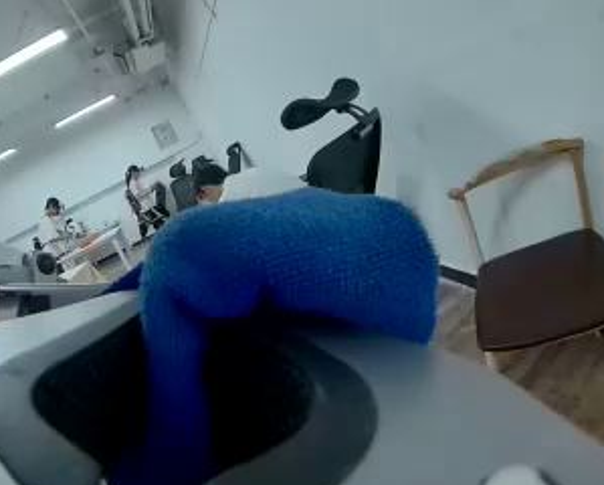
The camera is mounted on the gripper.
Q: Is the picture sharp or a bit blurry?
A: The picture is a bit blurry and lacks fine detail, especially in the background.
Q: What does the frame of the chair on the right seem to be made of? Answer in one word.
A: Wood
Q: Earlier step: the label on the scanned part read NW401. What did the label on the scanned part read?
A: The label on the scanned part read NW401.
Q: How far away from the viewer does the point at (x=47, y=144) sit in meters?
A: 3.71 metres
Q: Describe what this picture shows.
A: A tilted view of a white-walled office shows a large blue fuzzy fabric-like object in front, a chair with a brown seat on the right, and people near desks and black chairs in the background.
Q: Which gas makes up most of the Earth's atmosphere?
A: Nitrogen
